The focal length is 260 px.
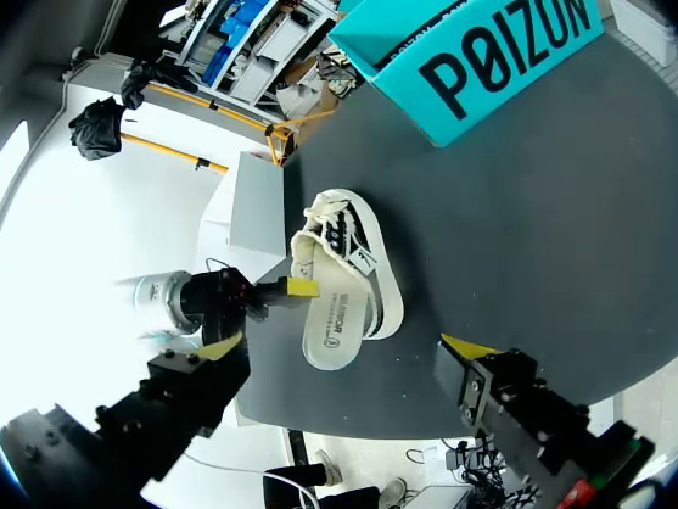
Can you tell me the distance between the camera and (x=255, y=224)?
0.55m

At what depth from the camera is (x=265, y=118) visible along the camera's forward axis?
7.243 feet

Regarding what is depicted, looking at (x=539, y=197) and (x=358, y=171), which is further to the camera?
(x=358, y=171)

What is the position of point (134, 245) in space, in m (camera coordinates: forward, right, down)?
(1.351, -1.409, -0.058)

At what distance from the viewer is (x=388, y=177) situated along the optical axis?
1.286 ft

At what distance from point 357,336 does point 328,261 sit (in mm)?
102

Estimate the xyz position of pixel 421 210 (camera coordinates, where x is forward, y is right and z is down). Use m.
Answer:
(0.334, 0.113, -0.061)

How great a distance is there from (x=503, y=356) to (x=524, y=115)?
31.8 centimetres

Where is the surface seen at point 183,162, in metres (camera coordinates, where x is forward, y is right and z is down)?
(1.755, -1.304, -0.760)

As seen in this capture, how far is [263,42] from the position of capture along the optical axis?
1.51 metres

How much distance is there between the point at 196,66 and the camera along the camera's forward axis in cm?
171.9

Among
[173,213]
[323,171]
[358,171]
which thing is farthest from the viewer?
[173,213]

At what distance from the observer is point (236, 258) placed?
549 mm

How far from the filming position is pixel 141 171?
1483 millimetres

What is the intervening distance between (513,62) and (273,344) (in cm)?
67.8

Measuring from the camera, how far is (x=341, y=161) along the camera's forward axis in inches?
19.65

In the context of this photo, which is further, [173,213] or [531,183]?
[173,213]

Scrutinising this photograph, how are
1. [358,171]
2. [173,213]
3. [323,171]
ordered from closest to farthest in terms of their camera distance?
[358,171]
[323,171]
[173,213]

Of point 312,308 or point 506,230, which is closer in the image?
point 506,230

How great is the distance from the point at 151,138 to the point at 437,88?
8.159 ft

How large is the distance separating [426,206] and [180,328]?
38.1 centimetres

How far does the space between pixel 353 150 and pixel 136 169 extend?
1.93 meters

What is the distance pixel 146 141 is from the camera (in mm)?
1058
